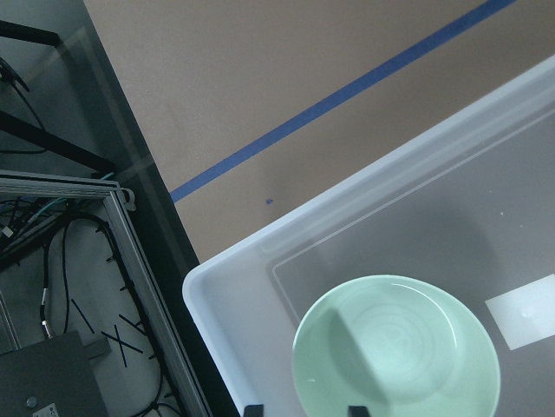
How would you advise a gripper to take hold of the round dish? Pinch it gently by the rim.
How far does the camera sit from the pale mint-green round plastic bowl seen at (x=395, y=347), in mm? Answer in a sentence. The camera sees the pale mint-green round plastic bowl seen at (x=395, y=347) at a depth of 278 mm.
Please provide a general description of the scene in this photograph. A pale green round dish rests inside a light grey plastic bin, with the tips of a gripper visible at the lower edge. The bin stands on a tan surface marked with a blue stripe. To the left, a metal frame and several dark cables can be seen at a lower level.
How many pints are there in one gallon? Eight pints
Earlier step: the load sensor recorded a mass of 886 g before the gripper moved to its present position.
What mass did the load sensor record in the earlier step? 886 g
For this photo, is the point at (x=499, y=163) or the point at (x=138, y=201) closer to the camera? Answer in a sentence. Between the point at (x=499, y=163) and the point at (x=138, y=201), the lens is nearest to the point at (x=499, y=163).
